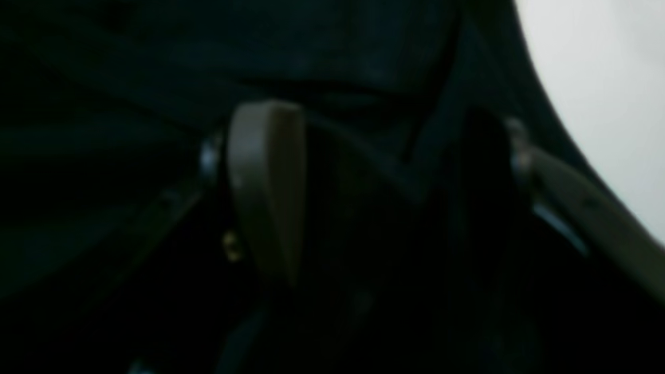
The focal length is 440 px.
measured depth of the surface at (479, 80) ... 117 mm
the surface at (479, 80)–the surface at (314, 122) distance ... 47 mm
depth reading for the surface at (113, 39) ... 133 mm
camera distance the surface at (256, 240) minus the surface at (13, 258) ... -45 mm
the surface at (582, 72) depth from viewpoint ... 128 mm
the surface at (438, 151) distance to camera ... 117 mm
